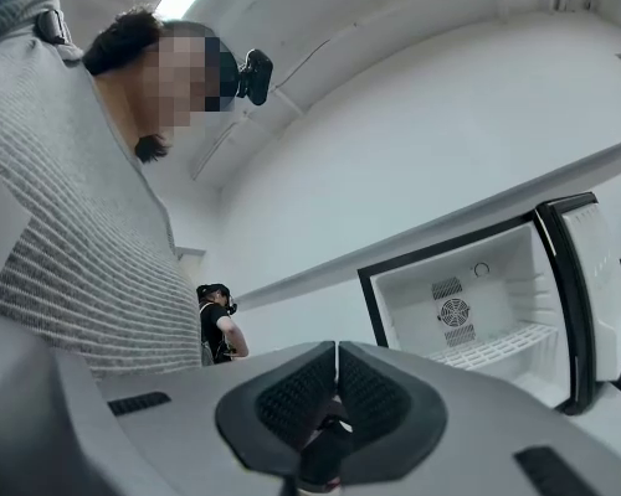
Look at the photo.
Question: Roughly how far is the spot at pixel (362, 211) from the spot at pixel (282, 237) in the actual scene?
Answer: 0.72 m

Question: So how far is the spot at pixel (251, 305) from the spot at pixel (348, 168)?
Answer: 1.58 m

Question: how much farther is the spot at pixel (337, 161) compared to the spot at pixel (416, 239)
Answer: 0.33 m

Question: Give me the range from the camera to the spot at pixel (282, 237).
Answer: 1.60 m

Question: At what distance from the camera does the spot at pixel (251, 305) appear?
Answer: 1.87 m

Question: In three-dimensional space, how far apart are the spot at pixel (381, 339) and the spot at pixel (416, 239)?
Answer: 0.90 m

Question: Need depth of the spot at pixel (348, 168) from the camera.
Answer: 1.29 m

